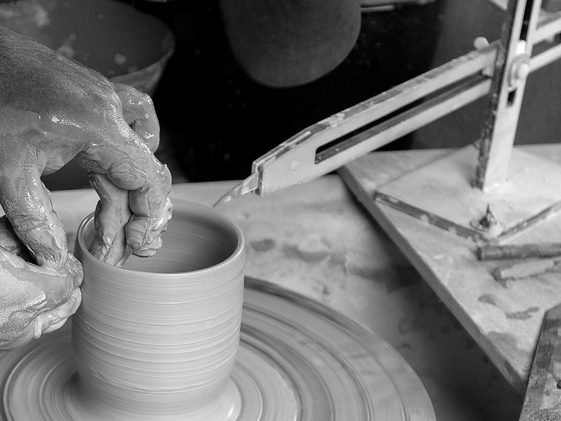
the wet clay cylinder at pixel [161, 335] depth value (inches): 26.6
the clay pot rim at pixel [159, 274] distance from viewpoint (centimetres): 65.8
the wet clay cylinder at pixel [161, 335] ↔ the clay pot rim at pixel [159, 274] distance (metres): 0.035
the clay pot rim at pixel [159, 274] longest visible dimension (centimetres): 8.8
